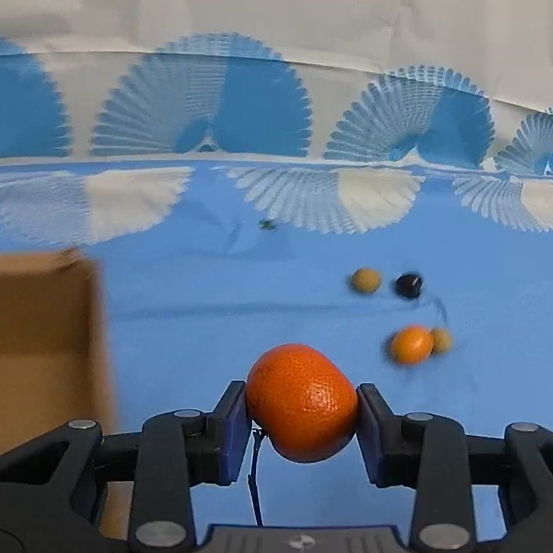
Swinging the camera to the left, is the round orange citrus fruit near x=410, y=348 lost from view earlier or later than the middle of the current shot?
earlier
In a nearest-first ordering of the big orange near x=302, y=400 and the round orange citrus fruit near x=410, y=348 by distance from the camera, would placing the round orange citrus fruit near x=410, y=348 first be wrong or correct?
wrong
After the round orange citrus fruit near x=410, y=348 and the big orange near x=302, y=400 trade places, the round orange citrus fruit near x=410, y=348 ends up on which side of where it started in the image, left or right?
left
